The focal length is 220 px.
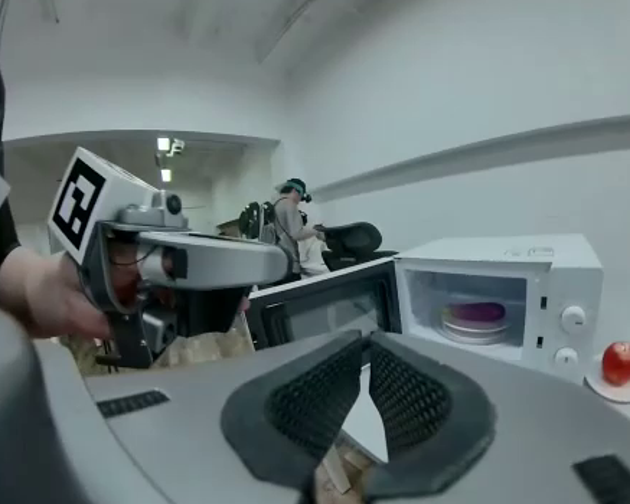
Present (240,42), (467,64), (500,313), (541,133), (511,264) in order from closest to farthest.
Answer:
(511,264), (500,313), (541,133), (467,64), (240,42)

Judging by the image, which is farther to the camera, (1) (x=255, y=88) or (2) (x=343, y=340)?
(1) (x=255, y=88)

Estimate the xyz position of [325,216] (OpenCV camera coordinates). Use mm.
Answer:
(111, -414, 2564)

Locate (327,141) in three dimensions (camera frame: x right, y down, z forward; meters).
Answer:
(0.098, -1.132, 2.098)

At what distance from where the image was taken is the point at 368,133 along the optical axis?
165.8cm

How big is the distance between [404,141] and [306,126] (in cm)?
139.8

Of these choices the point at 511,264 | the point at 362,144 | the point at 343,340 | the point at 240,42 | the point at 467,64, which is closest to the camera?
the point at 343,340

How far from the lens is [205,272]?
139 millimetres

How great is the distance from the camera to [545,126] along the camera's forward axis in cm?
62.1

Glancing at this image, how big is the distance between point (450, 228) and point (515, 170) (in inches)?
23.74

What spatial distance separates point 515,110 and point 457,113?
368mm

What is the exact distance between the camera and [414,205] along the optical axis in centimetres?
157.3

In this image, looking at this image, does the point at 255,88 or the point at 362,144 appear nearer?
the point at 362,144

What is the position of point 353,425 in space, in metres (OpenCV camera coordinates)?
(0.055, 0.326, 0.355)

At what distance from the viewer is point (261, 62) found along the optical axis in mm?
2240

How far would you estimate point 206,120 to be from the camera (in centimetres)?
212.2

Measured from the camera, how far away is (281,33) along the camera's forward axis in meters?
1.765

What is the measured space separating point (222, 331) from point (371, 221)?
1.937 metres

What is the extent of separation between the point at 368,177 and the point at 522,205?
1.301 metres

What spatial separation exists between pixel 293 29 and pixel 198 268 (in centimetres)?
283.6

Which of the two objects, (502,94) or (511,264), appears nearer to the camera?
(511,264)

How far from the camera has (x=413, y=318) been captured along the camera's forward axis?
1.769 feet

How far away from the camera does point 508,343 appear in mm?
345
